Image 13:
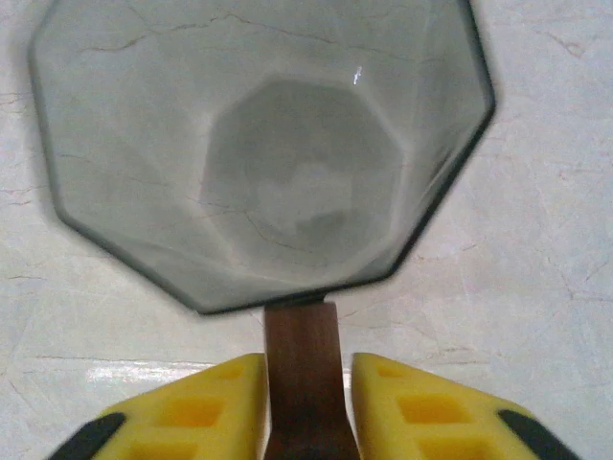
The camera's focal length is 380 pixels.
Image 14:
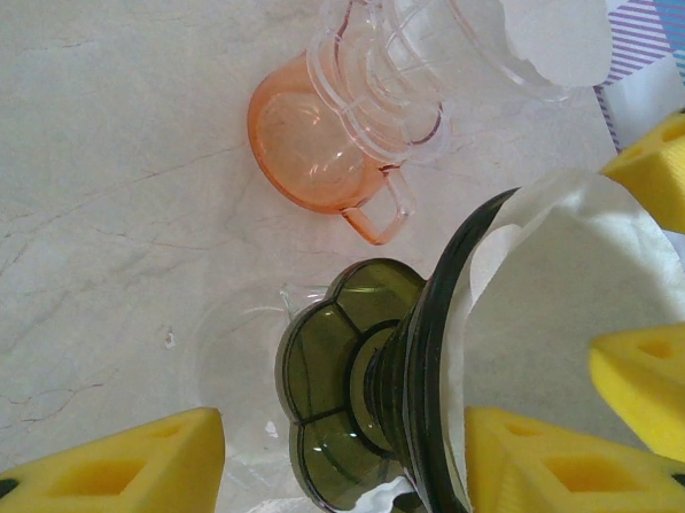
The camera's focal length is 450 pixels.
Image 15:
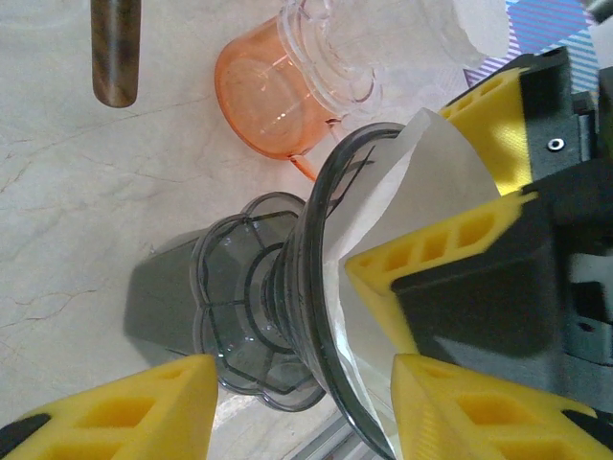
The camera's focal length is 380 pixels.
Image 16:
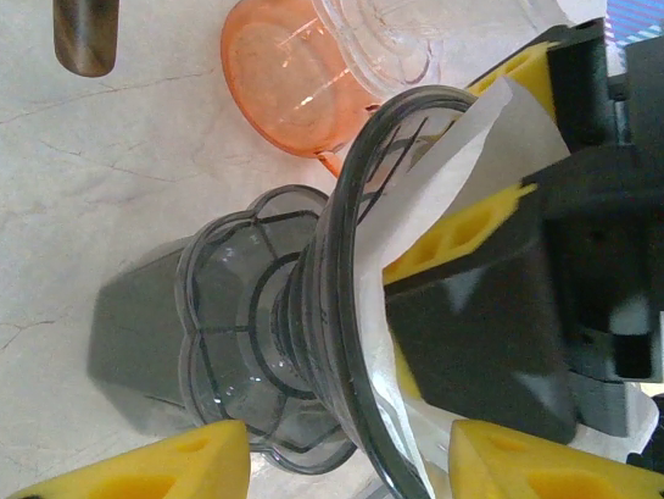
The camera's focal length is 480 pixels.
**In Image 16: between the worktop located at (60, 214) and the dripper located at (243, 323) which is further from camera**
The worktop lies farther out.

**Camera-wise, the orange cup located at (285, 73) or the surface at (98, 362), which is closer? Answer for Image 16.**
The surface at (98, 362), I think.

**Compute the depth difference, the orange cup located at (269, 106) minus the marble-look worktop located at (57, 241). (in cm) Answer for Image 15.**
It's 9.1cm farther away.

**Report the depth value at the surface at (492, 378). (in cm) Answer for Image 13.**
It's 16.2cm away.

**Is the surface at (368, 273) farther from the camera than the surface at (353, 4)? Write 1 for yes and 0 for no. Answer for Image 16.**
0

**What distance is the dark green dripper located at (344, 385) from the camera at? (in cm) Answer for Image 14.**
Close to 15.6cm.

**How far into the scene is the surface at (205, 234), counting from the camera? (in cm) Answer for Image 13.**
Close to 16.8cm.

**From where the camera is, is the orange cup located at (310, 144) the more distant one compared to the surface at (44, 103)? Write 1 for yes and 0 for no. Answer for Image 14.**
1

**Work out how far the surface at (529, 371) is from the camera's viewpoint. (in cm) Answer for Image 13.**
The camera is 16.1cm from the surface at (529, 371).

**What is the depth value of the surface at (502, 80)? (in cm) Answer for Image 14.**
That's 16.3cm.

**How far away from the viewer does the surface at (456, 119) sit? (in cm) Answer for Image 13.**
Around 15.7cm.

